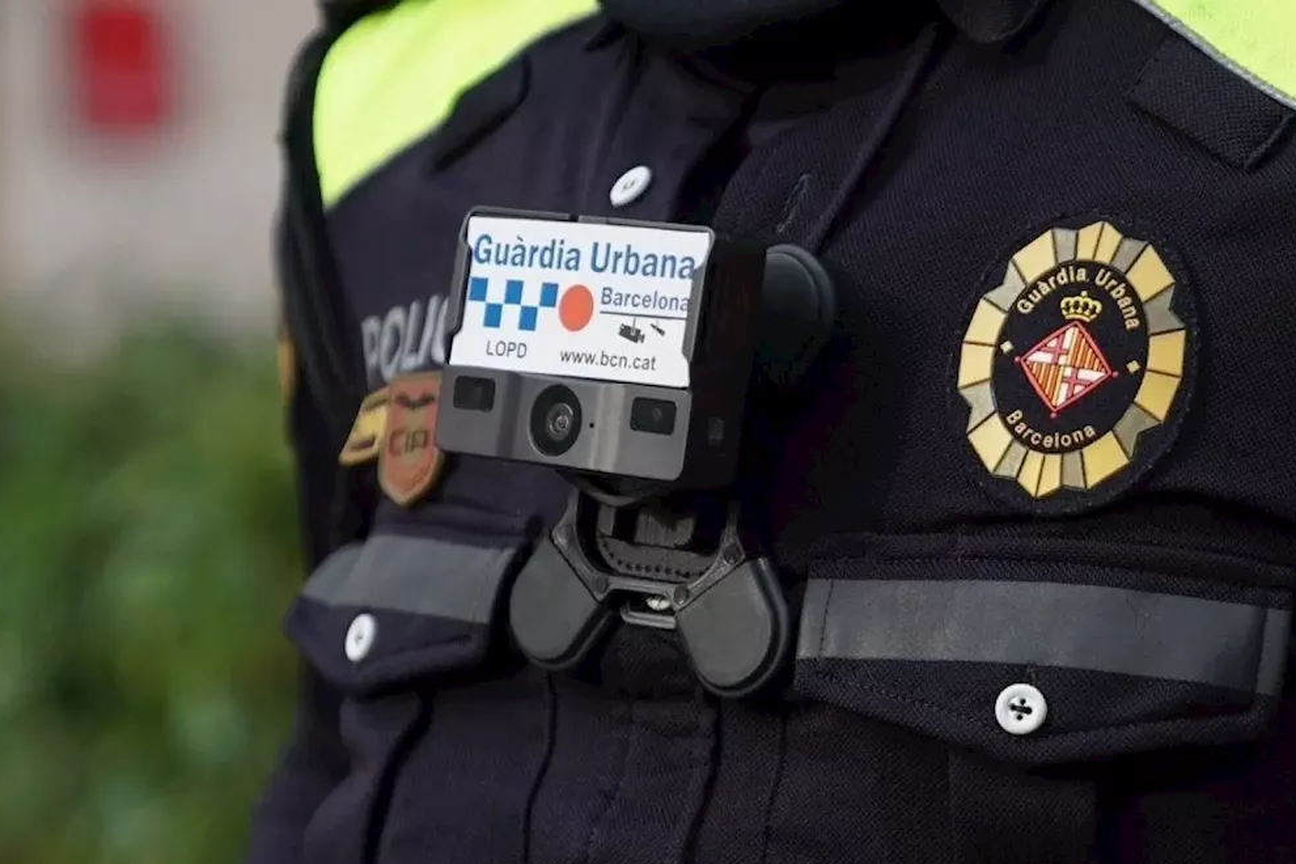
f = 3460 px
The estimated length of the pocket flap at pixel (1054, 653) is 12.6 cm.
The span of the shoulder patch emblem at pixel (1078, 368) from edge to edge is 6.1 cm.
Based on the photo, the length of the camera mount clip at pixel (673, 600) is estimated at 7.6 cm.
End to end, the reflective grey stripe at pixel (1050, 630) spans about 12.6 cm.
Judging by eye, the body-worn camera at pixel (632, 418) is 91.9 cm from the camera.
